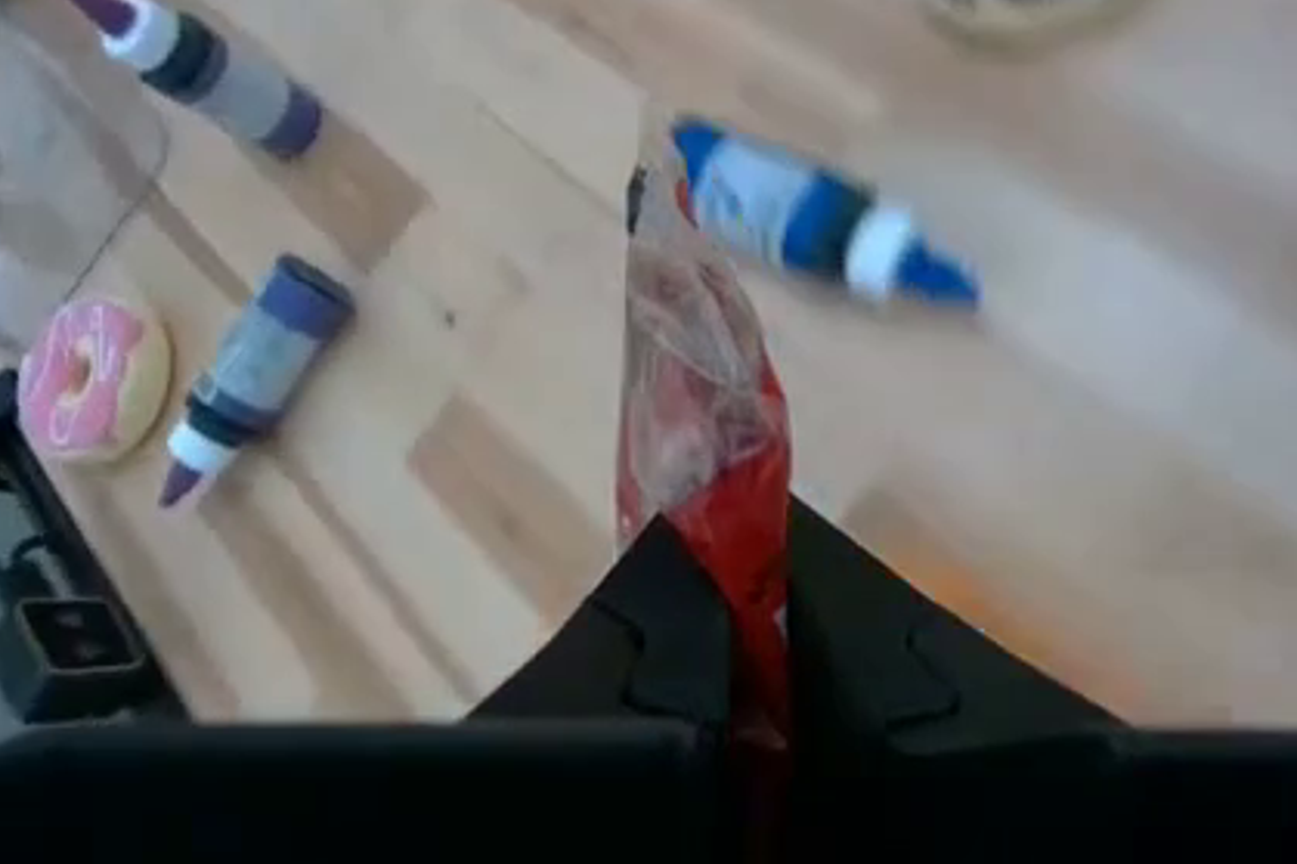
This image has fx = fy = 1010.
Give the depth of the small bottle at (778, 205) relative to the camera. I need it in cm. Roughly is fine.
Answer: Estimated at 33 centimetres.
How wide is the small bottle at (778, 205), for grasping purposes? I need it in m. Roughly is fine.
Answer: Close to 0.03 metres.
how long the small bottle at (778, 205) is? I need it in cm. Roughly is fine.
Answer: Roughly 10 centimetres at its longest.
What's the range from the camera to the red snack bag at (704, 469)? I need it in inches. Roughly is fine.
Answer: Close to 4 inches.
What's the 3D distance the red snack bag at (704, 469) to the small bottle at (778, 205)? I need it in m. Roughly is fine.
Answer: They're about 0.24 metres apart.
